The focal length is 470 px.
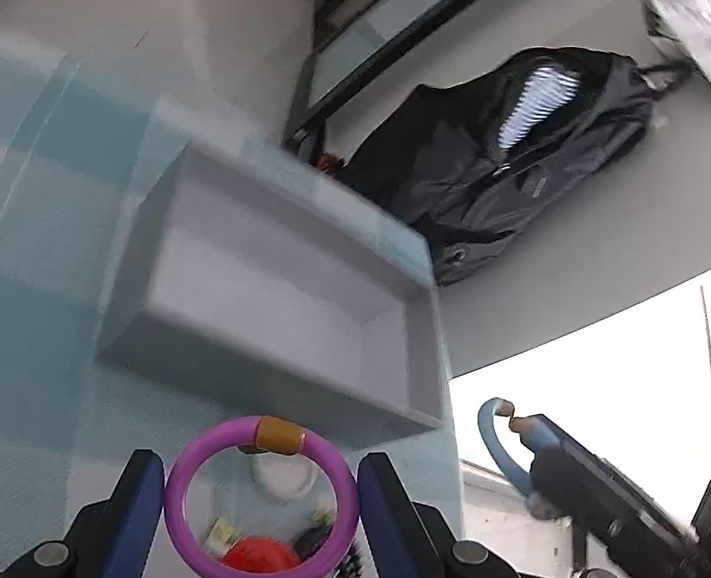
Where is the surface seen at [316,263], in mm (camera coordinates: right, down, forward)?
(-23, -15, 284)

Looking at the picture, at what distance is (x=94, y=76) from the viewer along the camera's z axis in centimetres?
25.1

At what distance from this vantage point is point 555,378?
601 millimetres

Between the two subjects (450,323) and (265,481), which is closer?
(265,481)

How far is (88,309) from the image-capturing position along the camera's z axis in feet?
0.63

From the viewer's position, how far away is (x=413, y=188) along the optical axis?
0.57 meters

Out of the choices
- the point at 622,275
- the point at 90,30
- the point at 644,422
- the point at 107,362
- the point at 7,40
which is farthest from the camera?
the point at 90,30

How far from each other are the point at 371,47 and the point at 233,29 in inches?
20.04

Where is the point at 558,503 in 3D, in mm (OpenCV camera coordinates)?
(76, 71, 143)

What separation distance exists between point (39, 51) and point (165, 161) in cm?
12.1

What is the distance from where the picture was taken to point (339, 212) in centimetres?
38.1

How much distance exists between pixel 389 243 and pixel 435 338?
0.493ft

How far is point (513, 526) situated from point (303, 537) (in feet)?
4.37

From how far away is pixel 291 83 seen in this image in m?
1.38

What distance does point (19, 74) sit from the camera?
0.682 feet

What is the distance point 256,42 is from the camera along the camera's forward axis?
1.38 metres

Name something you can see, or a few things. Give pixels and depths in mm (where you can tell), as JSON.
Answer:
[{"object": "purple bangle", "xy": [176, 522]}, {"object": "dark backpack", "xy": [509, 160], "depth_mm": 528}, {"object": "grey open box", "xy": [282, 296], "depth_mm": 287}]

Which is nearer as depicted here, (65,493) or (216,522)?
(65,493)
